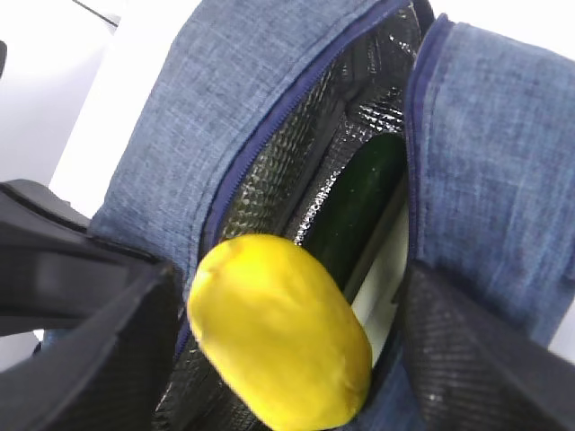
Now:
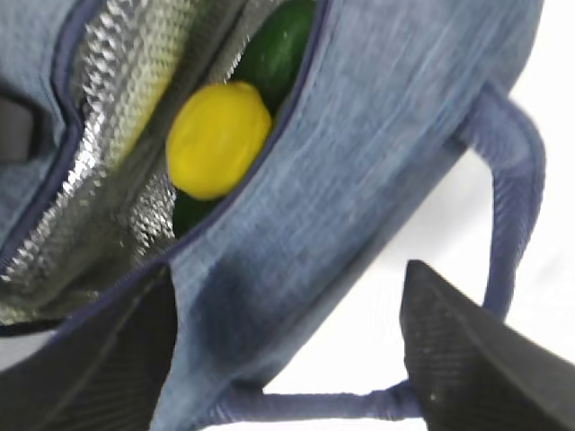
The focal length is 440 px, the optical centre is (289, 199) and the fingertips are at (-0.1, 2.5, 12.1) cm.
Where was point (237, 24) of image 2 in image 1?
[324, 162]
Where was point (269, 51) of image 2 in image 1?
[358, 185]
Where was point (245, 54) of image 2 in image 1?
[335, 185]
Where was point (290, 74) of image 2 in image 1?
[380, 206]
